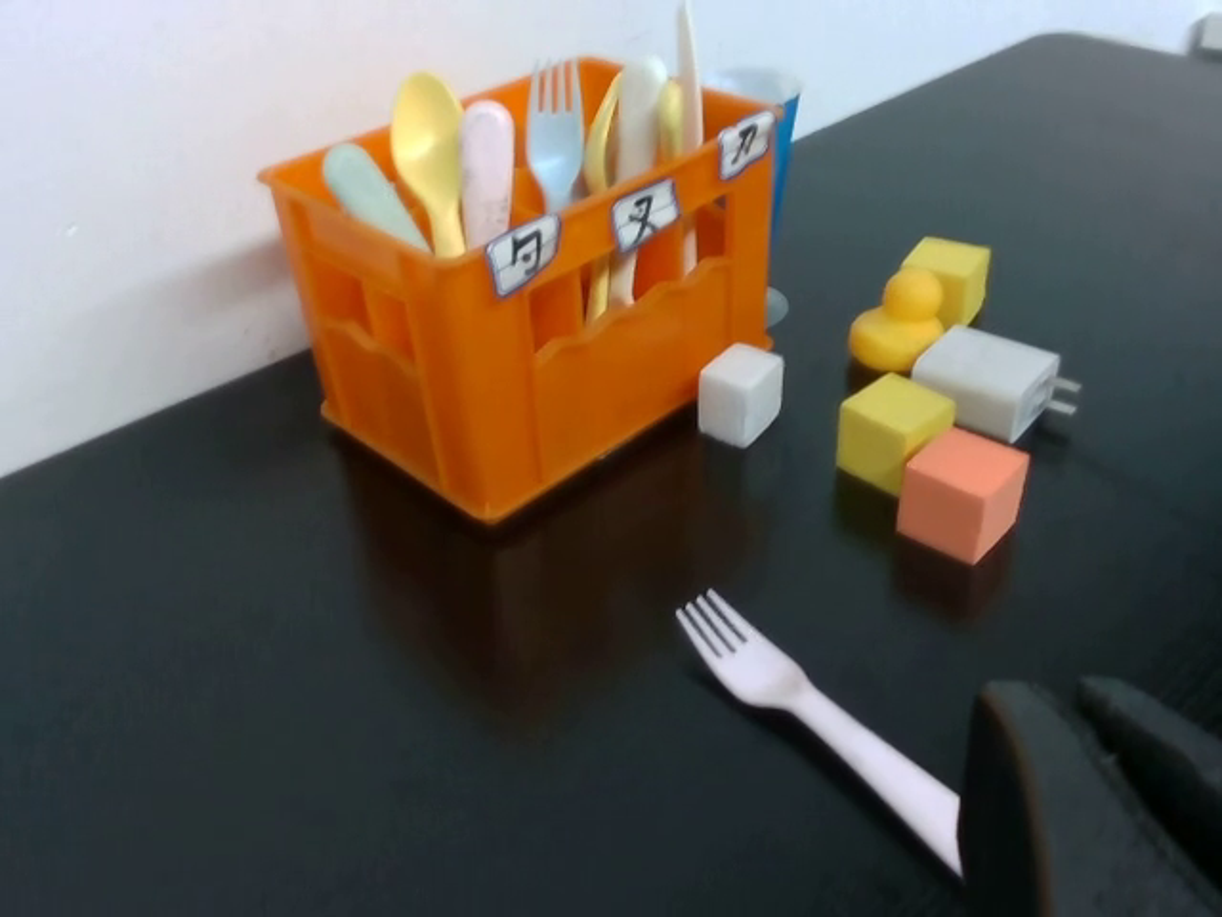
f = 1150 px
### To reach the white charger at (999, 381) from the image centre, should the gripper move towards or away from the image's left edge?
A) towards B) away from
B

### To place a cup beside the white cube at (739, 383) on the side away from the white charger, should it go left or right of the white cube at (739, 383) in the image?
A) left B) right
A

